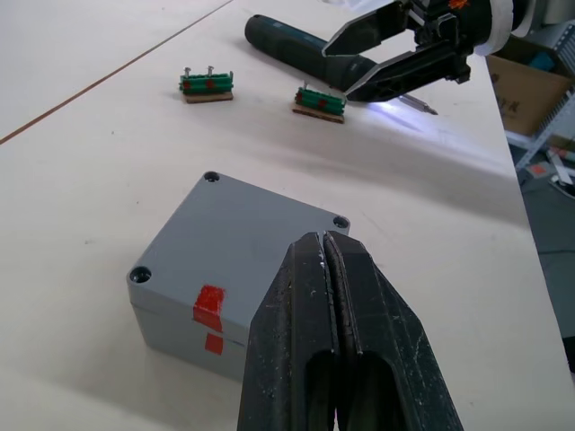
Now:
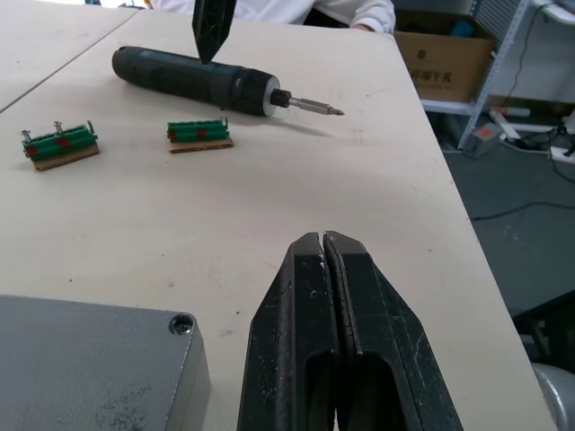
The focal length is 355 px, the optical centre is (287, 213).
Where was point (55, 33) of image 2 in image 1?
out of view
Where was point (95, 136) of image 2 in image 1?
[232, 85]
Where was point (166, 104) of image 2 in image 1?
[285, 72]
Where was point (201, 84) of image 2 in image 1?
[320, 62]
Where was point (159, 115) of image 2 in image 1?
[280, 79]
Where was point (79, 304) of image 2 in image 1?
[273, 196]
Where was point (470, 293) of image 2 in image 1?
[524, 280]
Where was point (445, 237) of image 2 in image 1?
[509, 235]
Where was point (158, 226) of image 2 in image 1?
[282, 168]
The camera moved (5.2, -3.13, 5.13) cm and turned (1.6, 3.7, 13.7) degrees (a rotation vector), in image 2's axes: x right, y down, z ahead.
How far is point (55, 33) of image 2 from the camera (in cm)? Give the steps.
Match in image 1: out of view, so can't triangulate
Estimated depth ≈ 44.0 cm
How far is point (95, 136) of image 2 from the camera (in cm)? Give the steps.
Match in image 1: (232, 85)
Lens distortion: small
Corrected for the turn = (232, 85) rotated by (-1.6, -3.7, -13.7) degrees = (181, 114)
Disparity in x = 181 - 95 = 86 px
Pixels from centre = 181 - 287 = -106 px
Depth = (focal length * move right - pixels from centre * move ahead) / disparity = (355 * 5.2 - (-106) * 5.13) / 86 = (1846 - (-543.78)) / 86 = 2389.78 / 86 = 27.8 cm
